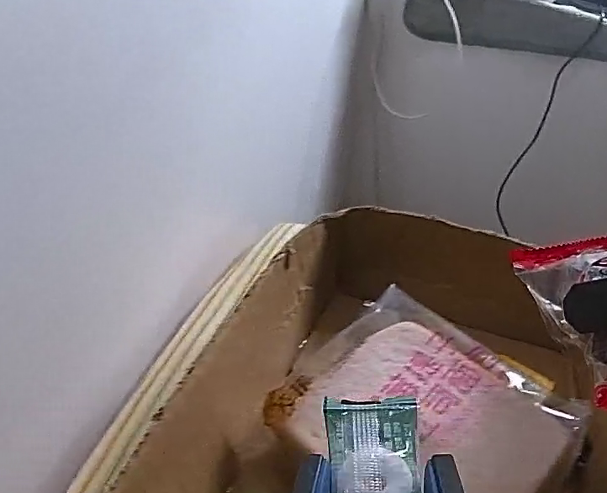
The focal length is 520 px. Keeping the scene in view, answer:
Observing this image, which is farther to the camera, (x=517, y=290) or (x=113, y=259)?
(x=517, y=290)

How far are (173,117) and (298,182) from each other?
9.61 inches

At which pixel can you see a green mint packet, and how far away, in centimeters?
(372, 473), 11.5 centimeters

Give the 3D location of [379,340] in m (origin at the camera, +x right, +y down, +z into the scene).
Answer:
(0.031, 0.038, 0.209)

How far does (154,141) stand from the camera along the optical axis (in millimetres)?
259

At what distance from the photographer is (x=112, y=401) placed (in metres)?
0.254

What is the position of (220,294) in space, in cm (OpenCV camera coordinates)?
(-5.6, 3.1, 34.4)

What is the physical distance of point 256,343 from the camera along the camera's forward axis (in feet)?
0.745

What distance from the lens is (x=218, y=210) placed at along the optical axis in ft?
1.153

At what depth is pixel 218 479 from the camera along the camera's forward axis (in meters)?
0.193

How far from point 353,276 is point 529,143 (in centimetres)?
38.7

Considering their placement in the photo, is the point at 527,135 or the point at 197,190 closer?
the point at 197,190

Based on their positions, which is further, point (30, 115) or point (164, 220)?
point (164, 220)

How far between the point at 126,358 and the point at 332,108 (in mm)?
386

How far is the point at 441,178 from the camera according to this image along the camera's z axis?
637mm

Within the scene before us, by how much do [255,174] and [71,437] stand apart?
9.62 inches

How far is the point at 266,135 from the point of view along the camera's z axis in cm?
40.8

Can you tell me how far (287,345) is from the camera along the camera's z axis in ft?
0.838
